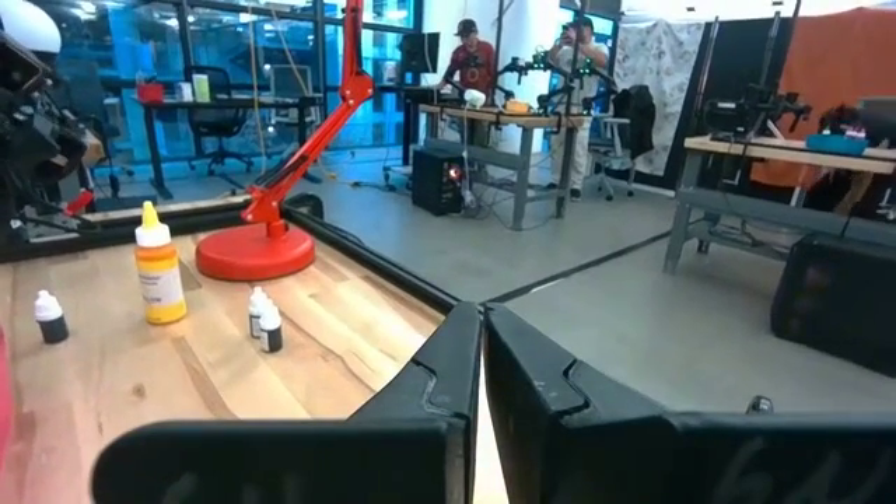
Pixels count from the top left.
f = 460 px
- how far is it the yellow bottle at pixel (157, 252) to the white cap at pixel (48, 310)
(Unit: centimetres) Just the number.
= 9.9
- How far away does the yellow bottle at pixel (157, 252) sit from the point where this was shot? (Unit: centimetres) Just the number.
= 42.8
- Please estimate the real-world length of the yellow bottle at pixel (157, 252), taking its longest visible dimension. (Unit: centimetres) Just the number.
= 12.0
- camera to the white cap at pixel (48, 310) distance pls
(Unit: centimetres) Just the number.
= 40.0
